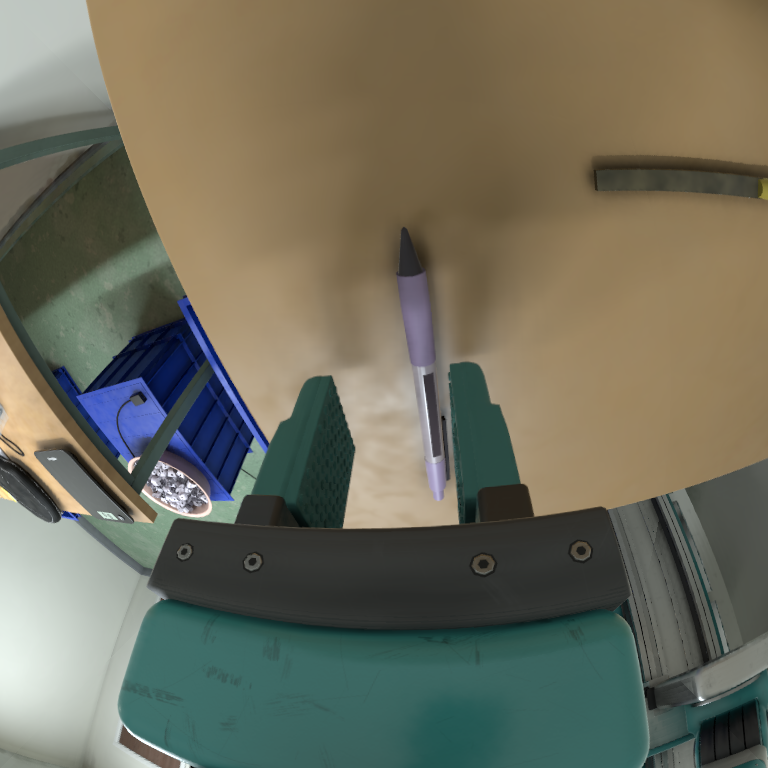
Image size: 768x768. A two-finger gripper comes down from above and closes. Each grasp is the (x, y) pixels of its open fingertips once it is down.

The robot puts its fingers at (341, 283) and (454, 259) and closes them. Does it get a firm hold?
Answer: No

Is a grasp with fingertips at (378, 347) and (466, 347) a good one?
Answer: Yes

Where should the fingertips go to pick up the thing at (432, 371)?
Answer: [[389, 397], [465, 390]]

